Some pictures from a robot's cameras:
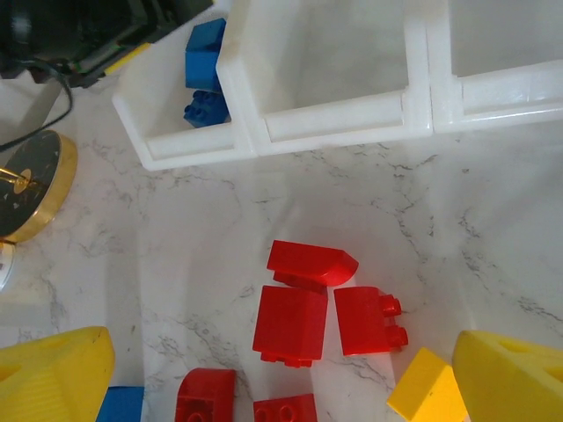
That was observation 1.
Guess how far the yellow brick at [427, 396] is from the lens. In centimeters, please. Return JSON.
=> {"answer_cm": 15.4}
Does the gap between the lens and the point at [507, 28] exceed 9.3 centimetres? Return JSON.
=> {"answer": true}
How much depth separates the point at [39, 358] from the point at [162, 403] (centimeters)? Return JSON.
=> {"answer_cm": 18.2}
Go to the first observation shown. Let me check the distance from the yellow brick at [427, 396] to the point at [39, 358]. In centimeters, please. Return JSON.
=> {"answer_cm": 15.1}
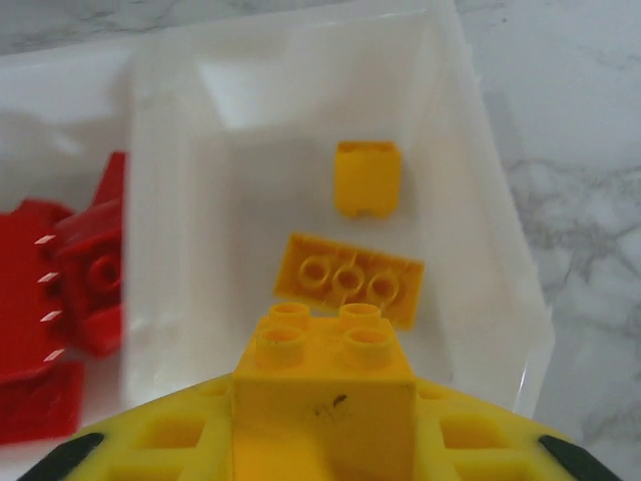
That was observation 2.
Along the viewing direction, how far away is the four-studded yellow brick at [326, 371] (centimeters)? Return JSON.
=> {"answer_cm": 6.8}
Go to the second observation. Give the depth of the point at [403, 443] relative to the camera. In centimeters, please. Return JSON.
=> {"answer_cm": 6.3}
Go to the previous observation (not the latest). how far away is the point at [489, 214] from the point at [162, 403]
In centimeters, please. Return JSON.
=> {"answer_cm": 25.6}
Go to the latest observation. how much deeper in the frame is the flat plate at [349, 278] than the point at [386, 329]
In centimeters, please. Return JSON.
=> {"answer_cm": 9.6}
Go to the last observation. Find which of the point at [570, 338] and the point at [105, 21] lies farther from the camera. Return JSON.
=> {"answer": "point at [105, 21]"}
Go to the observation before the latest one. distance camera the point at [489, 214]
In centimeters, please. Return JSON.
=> {"answer_cm": 19.6}
